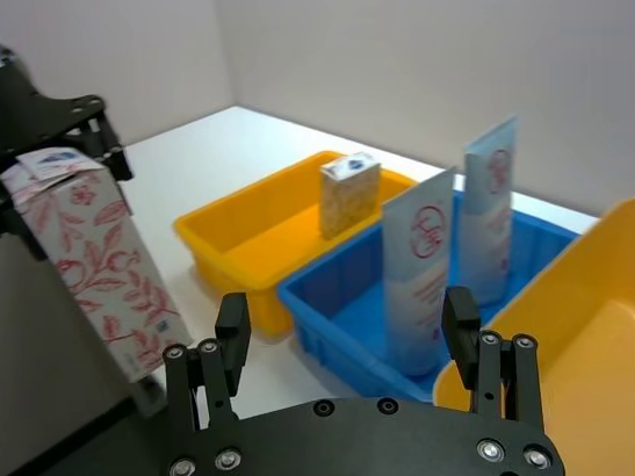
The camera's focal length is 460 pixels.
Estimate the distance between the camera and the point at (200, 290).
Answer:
about 0.527 metres
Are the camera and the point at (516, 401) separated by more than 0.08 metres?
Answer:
yes
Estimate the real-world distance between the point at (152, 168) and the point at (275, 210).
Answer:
about 0.347 metres
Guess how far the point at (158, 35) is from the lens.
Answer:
about 0.871 metres
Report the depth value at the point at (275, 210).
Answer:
about 0.583 metres
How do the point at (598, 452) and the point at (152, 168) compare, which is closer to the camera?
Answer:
the point at (598, 452)
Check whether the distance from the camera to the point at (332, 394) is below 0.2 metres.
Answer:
no
